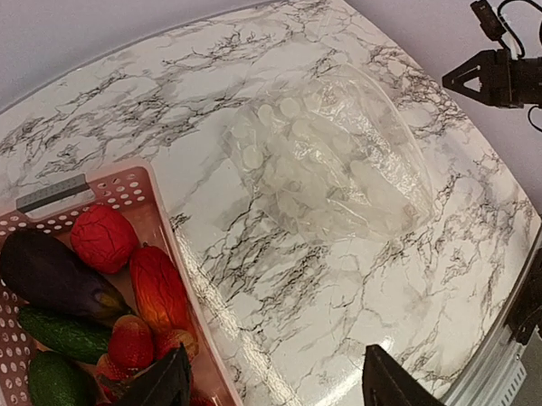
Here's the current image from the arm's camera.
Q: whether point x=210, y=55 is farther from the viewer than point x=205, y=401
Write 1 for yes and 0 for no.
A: 1
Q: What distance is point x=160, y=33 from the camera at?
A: around 0.453 m
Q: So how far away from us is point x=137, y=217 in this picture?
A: around 0.319 m
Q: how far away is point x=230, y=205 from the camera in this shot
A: around 0.353 m
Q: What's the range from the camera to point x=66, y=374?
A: around 0.204 m
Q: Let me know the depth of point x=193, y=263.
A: around 0.319 m
